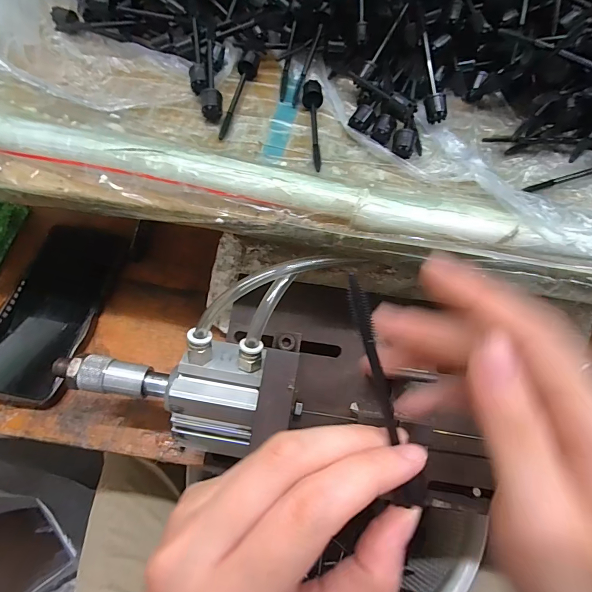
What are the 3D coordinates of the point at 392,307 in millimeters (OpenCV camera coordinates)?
(44, 5, 168)

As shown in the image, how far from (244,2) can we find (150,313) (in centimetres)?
26.8

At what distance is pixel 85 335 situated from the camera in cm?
31.5

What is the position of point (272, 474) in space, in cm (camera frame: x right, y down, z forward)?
(-0.7, 5.6, 11.7)

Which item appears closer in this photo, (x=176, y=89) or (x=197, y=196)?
(x=197, y=196)

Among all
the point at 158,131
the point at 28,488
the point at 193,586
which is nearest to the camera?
the point at 193,586

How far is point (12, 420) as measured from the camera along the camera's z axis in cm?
28.7

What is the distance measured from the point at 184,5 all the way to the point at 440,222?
0.262 m

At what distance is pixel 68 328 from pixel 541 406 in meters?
0.332

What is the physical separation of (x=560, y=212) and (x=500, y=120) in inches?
4.46

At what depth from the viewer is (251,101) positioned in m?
0.274

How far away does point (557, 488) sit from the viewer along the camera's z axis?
0.114m

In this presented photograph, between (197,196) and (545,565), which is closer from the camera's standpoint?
(545,565)

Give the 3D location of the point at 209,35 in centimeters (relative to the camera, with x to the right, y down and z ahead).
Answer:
(-6.4, -19.4, 27.6)

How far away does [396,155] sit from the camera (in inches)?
9.74

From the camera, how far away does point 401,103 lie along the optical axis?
0.242m

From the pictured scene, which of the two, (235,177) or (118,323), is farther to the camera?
(118,323)

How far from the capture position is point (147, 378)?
0.788 feet

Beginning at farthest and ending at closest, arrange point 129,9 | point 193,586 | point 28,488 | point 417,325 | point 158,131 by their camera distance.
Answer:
1. point 28,488
2. point 129,9
3. point 158,131
4. point 417,325
5. point 193,586

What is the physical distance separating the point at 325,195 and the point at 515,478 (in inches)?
6.16

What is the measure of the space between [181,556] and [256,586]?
2.5 centimetres

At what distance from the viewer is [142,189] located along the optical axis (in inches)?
8.73

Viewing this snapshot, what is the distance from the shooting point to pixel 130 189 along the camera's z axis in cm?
22.3
